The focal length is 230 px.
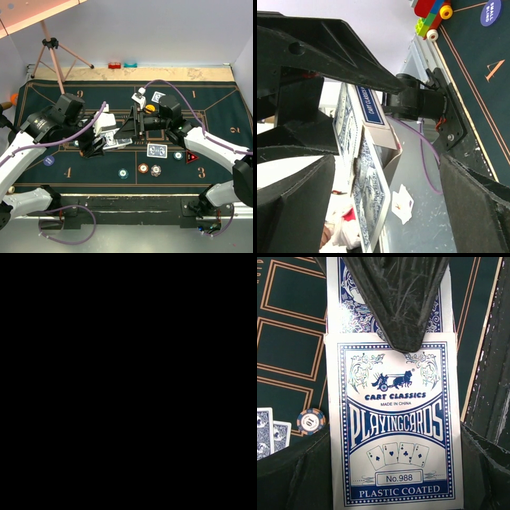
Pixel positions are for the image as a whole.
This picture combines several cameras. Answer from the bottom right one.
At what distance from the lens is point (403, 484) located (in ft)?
0.350

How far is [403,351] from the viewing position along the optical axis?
97mm

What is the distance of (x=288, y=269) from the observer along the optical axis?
376 millimetres

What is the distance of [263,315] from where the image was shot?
38.0cm

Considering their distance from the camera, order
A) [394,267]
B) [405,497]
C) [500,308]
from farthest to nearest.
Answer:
[500,308] > [405,497] > [394,267]

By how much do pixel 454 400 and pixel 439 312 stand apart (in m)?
0.046

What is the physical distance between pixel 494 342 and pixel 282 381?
35.2 cm

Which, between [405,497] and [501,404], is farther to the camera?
[501,404]

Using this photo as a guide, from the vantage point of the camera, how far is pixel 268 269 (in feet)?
1.238

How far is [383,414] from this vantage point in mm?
109

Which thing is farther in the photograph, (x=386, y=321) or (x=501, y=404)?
(x=501, y=404)

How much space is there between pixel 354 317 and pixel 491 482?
9.2 centimetres

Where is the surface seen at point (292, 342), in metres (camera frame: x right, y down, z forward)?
(-0.143, -0.065, 0.378)

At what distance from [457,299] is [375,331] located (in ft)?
0.993

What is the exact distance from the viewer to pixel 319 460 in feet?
0.309

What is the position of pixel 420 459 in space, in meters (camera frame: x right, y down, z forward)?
(0.018, 0.037, 0.107)

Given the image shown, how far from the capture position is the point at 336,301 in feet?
0.377
